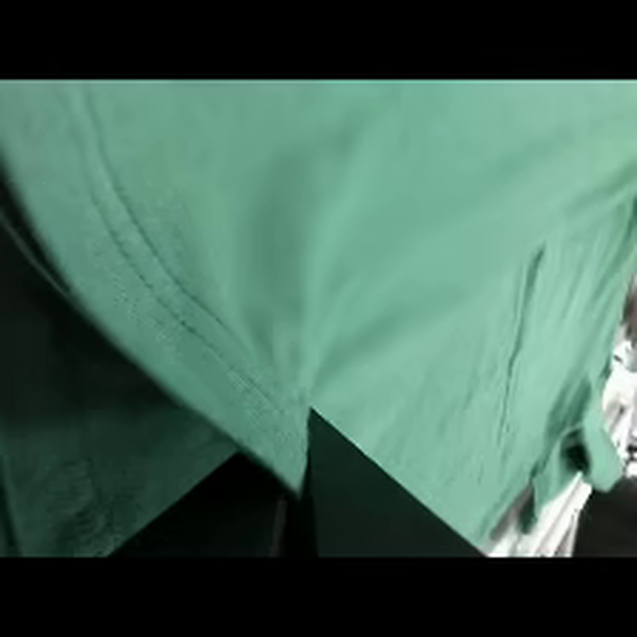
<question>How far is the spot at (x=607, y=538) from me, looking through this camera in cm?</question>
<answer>I'd estimate 75.3 cm.</answer>
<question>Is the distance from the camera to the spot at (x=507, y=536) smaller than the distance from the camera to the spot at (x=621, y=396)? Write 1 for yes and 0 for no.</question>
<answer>1</answer>
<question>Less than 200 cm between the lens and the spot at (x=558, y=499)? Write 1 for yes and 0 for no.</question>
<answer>1</answer>
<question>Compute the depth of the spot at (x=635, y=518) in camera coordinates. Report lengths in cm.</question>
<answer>73.8 cm or so.</answer>
